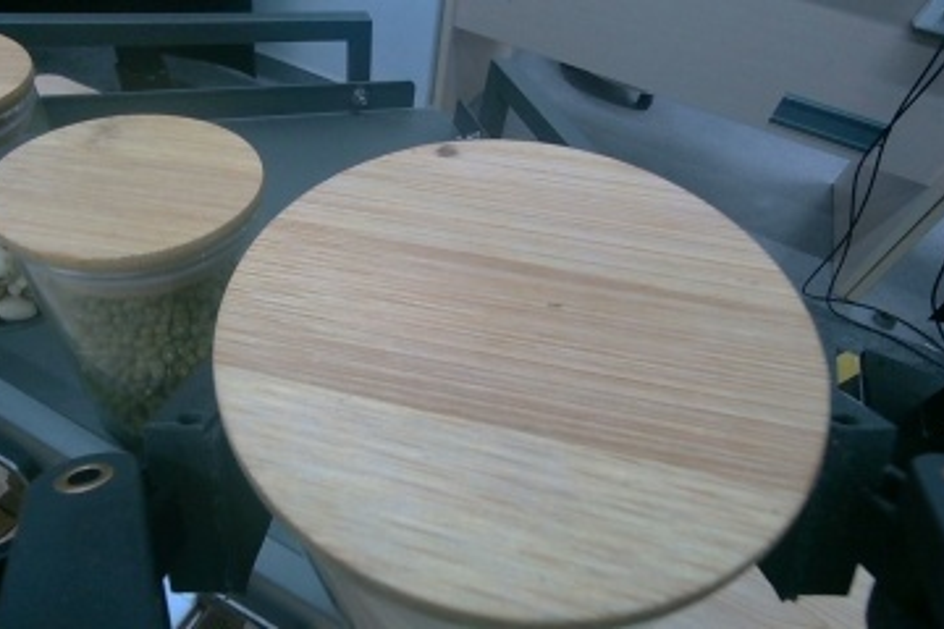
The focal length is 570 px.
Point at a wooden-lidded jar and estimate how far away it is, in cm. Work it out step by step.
Position in the image: (119, 200)
Opposite edges: (50, 311), (260, 187)
Size in the image = sqrt((260 - 50)^2 + (311 - 187)^2) = 244 px
True size: about 5.9 cm
Depth = focal length * true size / size in the image = 570 * 5.9 / 244 = 13.8 cm
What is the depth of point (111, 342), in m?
0.14
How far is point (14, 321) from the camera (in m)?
0.20
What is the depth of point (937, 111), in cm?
120.2
